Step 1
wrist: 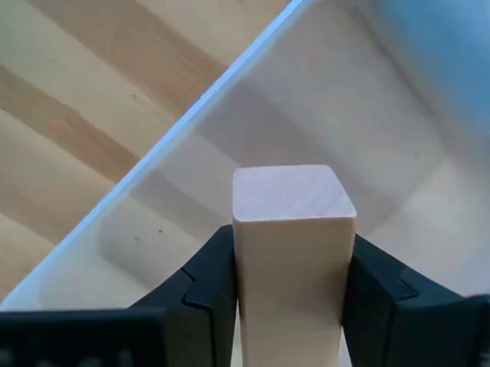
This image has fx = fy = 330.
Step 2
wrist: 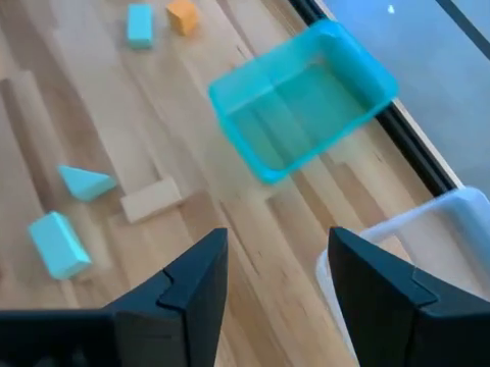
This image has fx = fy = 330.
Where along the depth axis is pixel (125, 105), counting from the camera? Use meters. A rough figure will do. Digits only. 0.42
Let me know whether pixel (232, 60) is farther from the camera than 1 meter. No.
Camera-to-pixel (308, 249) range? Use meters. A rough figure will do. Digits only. 0.37
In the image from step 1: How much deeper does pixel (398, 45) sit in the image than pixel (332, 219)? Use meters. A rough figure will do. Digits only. 0.08
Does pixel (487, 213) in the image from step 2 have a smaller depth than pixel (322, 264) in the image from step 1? No.
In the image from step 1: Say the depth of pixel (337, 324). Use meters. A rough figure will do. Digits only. 0.09
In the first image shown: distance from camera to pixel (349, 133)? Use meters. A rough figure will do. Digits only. 0.17
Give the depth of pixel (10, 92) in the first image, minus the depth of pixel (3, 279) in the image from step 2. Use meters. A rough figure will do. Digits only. -0.20
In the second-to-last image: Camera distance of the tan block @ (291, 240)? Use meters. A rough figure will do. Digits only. 0.08
